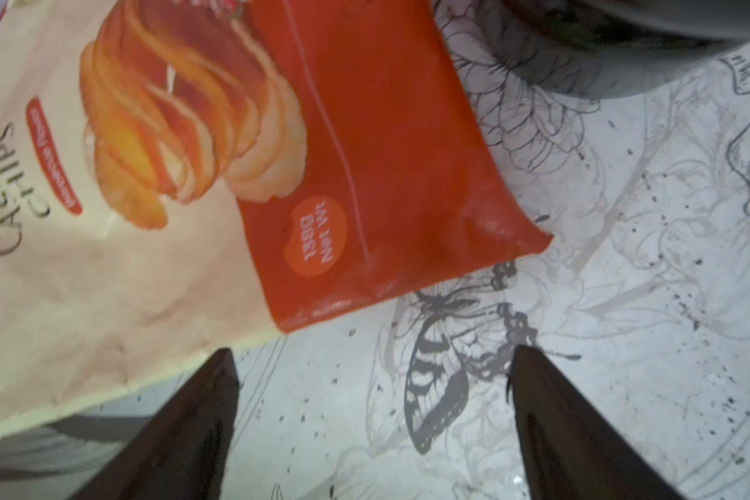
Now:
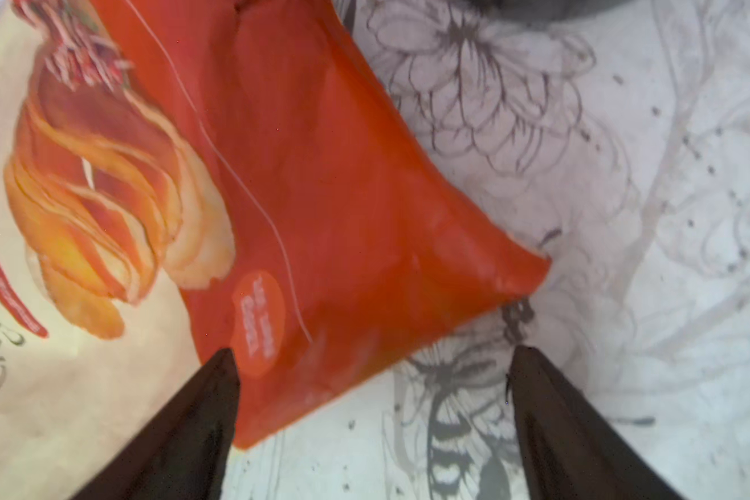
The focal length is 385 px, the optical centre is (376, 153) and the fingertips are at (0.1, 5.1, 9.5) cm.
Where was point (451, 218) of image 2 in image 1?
[490, 186]
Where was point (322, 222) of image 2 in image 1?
[393, 170]
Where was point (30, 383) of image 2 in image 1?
[49, 253]
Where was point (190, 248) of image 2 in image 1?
[257, 166]
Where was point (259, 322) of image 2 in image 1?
[319, 235]
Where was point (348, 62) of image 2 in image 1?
[444, 56]
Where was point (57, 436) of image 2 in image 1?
[76, 304]
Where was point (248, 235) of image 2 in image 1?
[320, 167]
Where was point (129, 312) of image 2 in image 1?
[176, 209]
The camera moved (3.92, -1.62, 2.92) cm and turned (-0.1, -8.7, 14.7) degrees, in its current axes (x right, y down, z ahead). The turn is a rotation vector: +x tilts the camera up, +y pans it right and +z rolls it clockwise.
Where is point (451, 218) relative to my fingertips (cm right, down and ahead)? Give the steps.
Same point in image 1: (490, 186)
Lens distortion: small
Without the rotation = (490, 186) rotated by (0.1, 8.7, -14.7) degrees = (561, 148)
Disparity in x = 561 - 451 = 110 px
Pixels from centre = 561 - 376 = 185 px
Depth = (focal length · move right - pixels from centre · move ahead) / disparity = (385 · 3.92 - 185 · 2.92) / 110 = (1509.2 - 540.2) / 110 = 969 / 110 = 8.8 cm
Right of the camera = (x - centre x) · depth / focal length = (451 - 376) · 8.8 / 385 = 1.7 cm
Down from the camera = (y - centre y) · depth / focal length = (218 - 153) · 8.8 / 385 = 1.5 cm
From the fingertips = (right, down, depth) - fingertips = (1.7, 1.5, 8.8) - (0.1, 5.1, 9.5) = (1.6, -3.6, -0.7) cm
Between the fingers? no
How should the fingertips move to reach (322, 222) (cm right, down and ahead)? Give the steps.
Same point in image 1: (393, 170)
Lens distortion: small
Without the rotation = (393, 170) rotated by (0.1, 8.7, -14.7) degrees = (456, 157)
Disparity in x = 456 - 322 = 134 px
Pixels from centre = 456 - 376 = 80 px
Depth = (focal length · move right - pixels from centre · move ahead) / disparity = (385 · 3.92 - 80 · 2.92) / 134 = (1509.2 - 233.6) / 134 = 1275.6 / 134 = 9.5 cm
Right of the camera = (x - centre x) · depth / focal length = (322 - 376) · 9.5 / 385 = -1.3 cm
Down from the camera = (y - centre y) · depth / focal length = (222 - 153) · 9.5 / 385 = 1.7 cm
From the fingertips = (right, down, depth) - fingertips = (-1.3, 1.7, 9.5) - (0.1, 5.1, 9.5) = (-1.4, -3.4, 0.0) cm
Between the fingers? no
